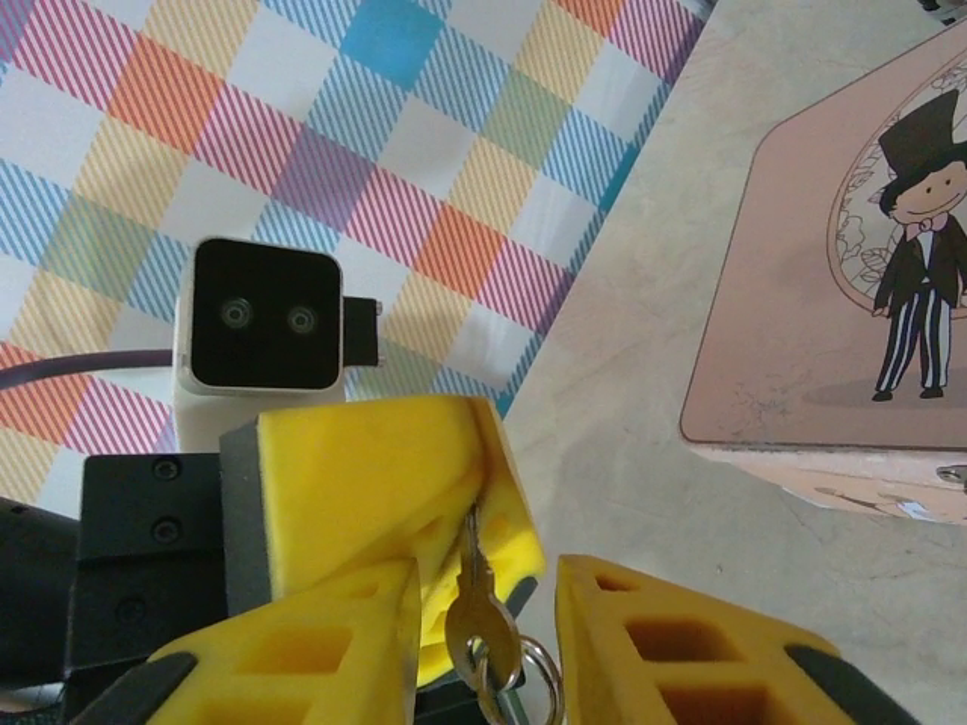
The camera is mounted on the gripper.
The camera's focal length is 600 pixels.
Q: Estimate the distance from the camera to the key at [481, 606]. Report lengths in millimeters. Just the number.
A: 88
